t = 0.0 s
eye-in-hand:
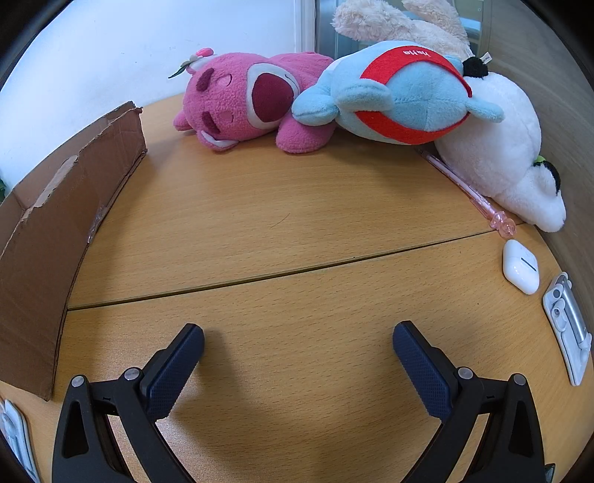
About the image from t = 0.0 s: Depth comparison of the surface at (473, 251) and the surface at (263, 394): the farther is the surface at (473, 251).
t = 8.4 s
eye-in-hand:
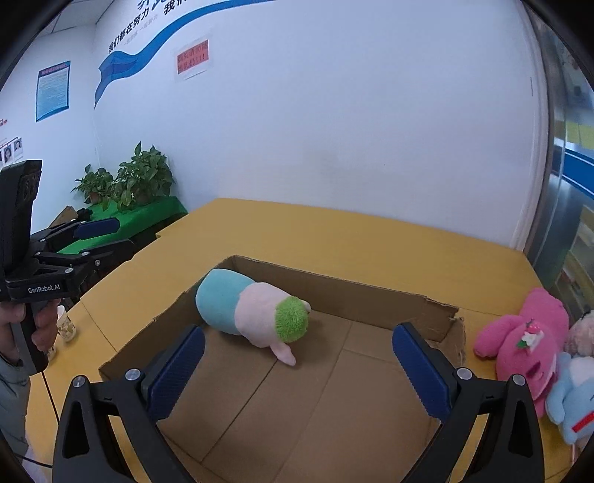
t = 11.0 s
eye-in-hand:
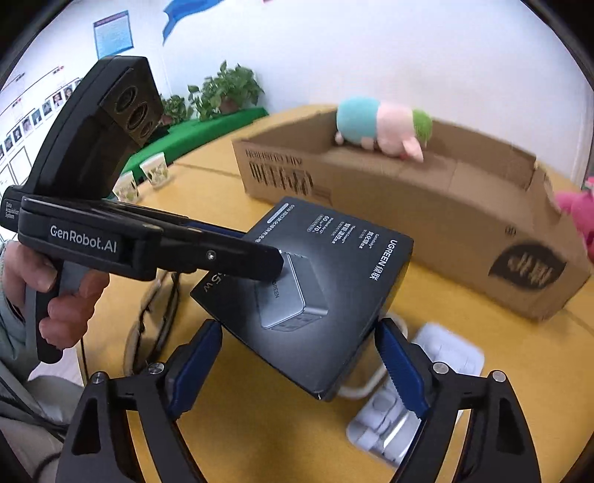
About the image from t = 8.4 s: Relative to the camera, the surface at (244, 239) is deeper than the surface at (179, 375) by fifty-nine centimetres.
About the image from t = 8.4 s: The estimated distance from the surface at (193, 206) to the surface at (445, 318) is one hundred twenty-four centimetres.
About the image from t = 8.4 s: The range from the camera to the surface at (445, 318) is thirty centimetres.
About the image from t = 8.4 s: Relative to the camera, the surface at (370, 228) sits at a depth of sixty-nine centimetres.
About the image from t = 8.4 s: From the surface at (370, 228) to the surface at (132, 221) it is one hundred twelve centimetres.
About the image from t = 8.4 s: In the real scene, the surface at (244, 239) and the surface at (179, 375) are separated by sixty centimetres, point to point.
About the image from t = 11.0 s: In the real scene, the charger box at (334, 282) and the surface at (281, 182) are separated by eighteen centimetres, point to point.
